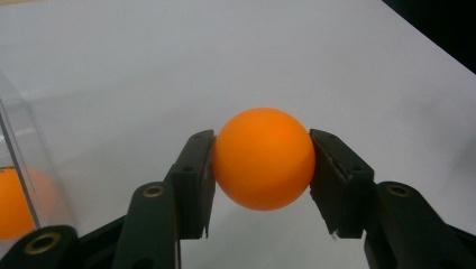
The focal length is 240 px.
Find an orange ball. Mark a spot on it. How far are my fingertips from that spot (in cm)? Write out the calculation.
Where the fingertips would meet: at (258, 150), depth ~ 11.4 cm
Orange ball: at (263, 161), depth ~ 8.0 cm
Ahead = object depth - fingertip depth = 8.0 - 11.4 = -3.4 cm
Right of the fingertips ~ -0.1 cm
Down from the fingertips ~ 0.1 cm
Distance = sqrt(ahead**2 + right**2 + down**2) = sqrt((-3.4)**2 + (-0.1)**2 + 0.1**2) = 3.4 cm
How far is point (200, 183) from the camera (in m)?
0.073
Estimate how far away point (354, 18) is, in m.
0.402
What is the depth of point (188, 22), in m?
0.292
